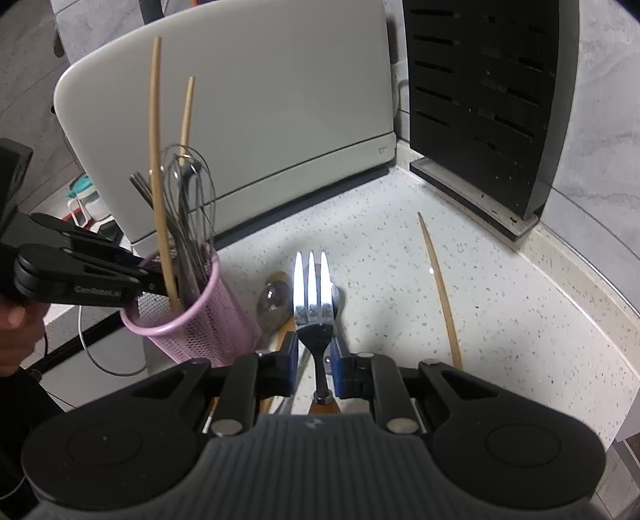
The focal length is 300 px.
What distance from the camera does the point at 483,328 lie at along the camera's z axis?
235 mm

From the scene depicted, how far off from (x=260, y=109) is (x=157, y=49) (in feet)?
0.568

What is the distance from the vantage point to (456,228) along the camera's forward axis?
0.321 meters

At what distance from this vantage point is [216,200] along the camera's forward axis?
0.323 meters

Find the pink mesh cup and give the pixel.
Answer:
(208, 320)

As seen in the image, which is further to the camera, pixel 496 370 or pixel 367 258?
pixel 367 258

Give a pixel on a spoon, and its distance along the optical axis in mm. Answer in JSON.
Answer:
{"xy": [274, 300], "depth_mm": 275}

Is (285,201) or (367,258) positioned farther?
(285,201)

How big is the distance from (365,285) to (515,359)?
161 mm

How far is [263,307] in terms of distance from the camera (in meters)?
0.278

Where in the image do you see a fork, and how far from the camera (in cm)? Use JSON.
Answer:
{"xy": [314, 304], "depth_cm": 14.3}

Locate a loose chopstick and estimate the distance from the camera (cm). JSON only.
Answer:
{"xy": [440, 292], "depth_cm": 26.9}

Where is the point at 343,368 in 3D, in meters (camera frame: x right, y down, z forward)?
(0.009, 0.033, 0.096)

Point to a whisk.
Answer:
(192, 200)

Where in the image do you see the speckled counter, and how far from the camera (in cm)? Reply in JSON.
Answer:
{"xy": [400, 248], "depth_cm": 31.5}

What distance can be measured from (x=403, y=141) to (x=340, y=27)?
195 mm

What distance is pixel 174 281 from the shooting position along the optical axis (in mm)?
193

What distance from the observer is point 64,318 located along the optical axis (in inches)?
13.22

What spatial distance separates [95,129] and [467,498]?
33.2 centimetres

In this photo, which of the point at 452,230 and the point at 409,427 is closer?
the point at 409,427

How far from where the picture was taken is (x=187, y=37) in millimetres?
191

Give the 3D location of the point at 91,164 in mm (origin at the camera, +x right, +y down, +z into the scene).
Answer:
(-221, -103, 219)

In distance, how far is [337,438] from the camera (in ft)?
0.172
